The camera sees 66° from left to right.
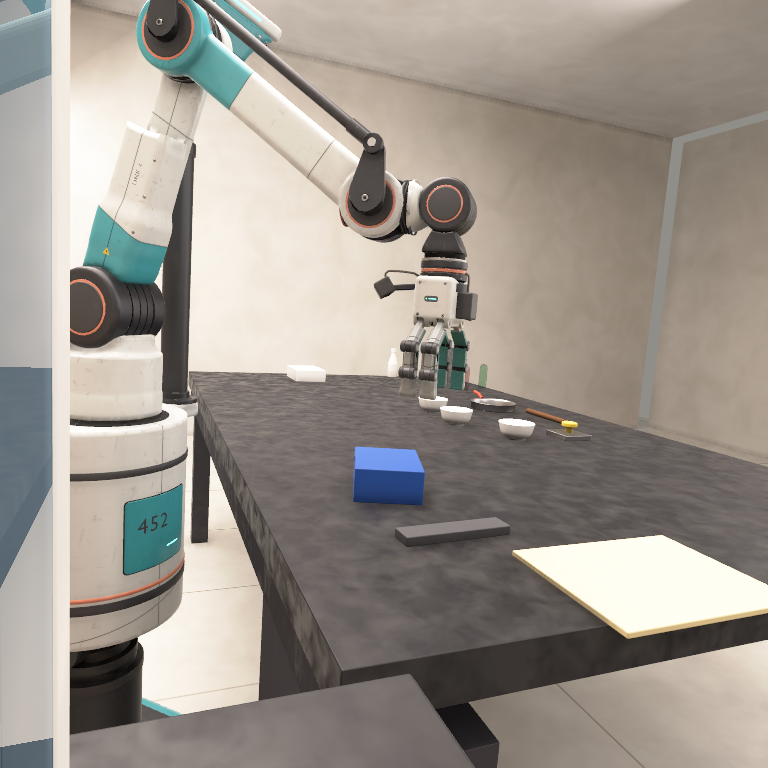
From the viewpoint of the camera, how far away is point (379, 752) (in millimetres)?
232

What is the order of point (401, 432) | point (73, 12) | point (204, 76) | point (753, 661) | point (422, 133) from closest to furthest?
1. point (204, 76)
2. point (401, 432)
3. point (753, 661)
4. point (73, 12)
5. point (422, 133)

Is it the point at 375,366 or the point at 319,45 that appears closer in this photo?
the point at 319,45

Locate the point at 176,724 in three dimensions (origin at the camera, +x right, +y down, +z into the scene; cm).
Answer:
(-8.4, 13.8, 24.0)

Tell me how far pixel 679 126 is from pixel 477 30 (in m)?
2.70

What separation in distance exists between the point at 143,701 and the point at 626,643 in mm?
1100

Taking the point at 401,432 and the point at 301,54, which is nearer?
the point at 401,432

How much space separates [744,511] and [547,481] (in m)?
0.36

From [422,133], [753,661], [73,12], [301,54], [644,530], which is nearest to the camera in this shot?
[644,530]

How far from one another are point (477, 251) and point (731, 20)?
2.38 m

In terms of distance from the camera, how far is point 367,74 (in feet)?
15.61

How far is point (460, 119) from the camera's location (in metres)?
5.10

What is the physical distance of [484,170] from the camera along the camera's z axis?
5255 millimetres

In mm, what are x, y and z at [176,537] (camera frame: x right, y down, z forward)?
(-348, 258, 996)

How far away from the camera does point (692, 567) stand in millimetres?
817

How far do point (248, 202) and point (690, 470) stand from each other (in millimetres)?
3955

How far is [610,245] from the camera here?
5.87 meters

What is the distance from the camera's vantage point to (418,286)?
785 mm

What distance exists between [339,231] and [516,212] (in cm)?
171.0

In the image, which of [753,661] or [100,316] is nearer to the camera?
[100,316]

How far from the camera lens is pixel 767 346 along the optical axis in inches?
207.81

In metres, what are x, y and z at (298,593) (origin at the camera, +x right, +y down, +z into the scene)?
(-0.101, 0.247, 0.701)

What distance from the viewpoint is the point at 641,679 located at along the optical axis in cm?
185.3
